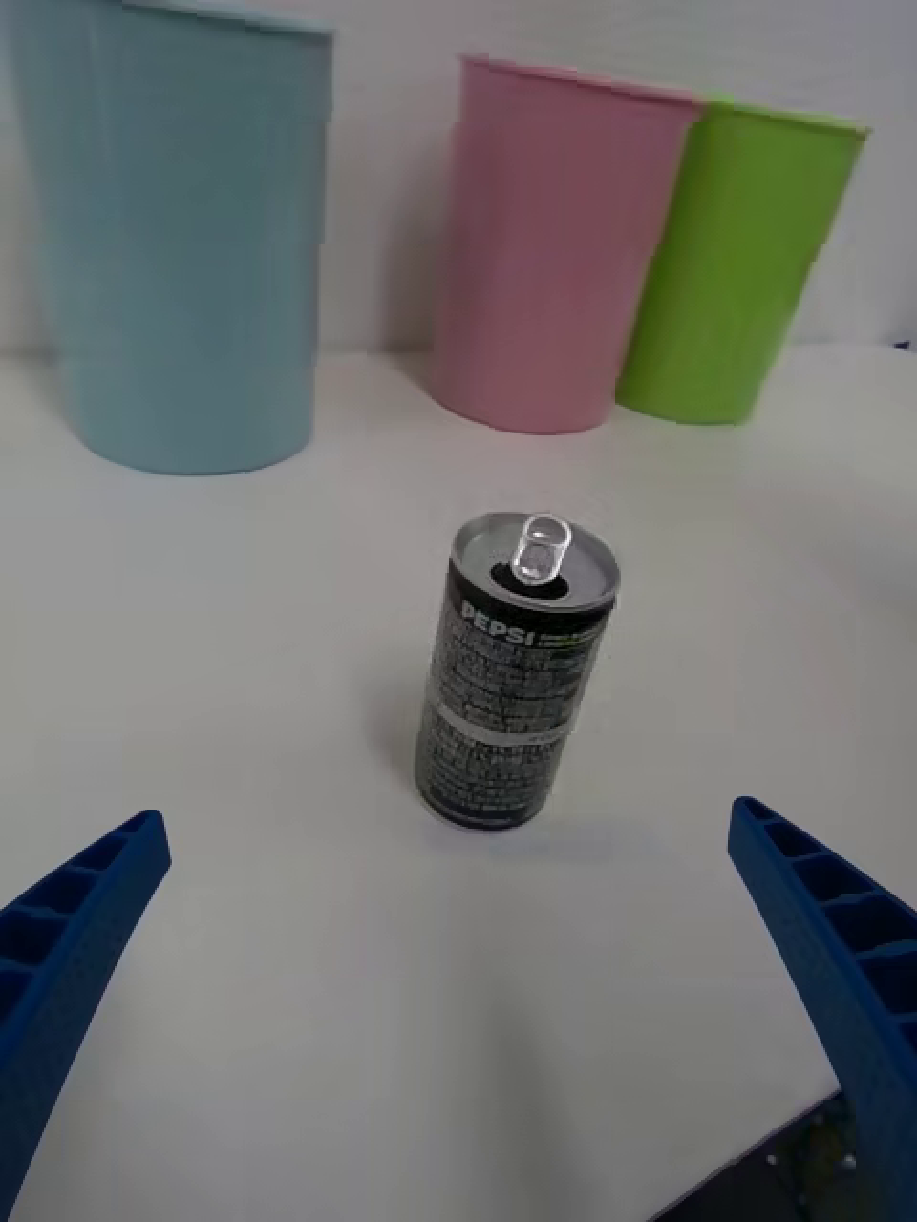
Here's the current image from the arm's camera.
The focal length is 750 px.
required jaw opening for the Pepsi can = 5.0 cm
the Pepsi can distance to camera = 22.4 cm
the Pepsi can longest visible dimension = 11.2 cm
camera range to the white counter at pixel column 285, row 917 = 23.0 cm
